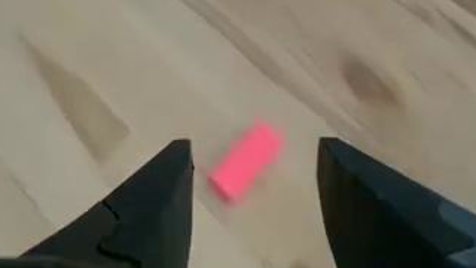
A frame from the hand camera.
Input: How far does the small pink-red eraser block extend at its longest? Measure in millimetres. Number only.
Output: 47
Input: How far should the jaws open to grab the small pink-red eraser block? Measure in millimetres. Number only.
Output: 22
